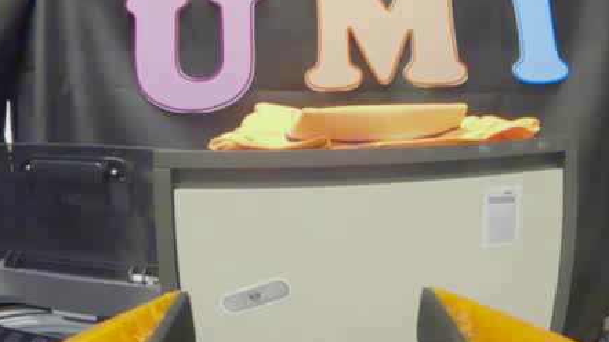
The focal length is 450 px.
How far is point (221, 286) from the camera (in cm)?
33.1
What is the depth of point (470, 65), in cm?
87.1
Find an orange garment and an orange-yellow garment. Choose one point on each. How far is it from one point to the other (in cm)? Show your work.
Orange garment: pixel (366, 127), depth ≈ 37.2 cm
Orange-yellow garment: pixel (263, 134), depth ≈ 39.5 cm
Offset in the image plane ≈ 8.8 cm
Depth offset = 39.5 - 37.2 = 2.3 cm
Straight-line distance = √(offset in the image plane² + depth offset²) = √(8.8² + 2.3²) = 9.1 cm
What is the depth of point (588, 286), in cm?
88.0
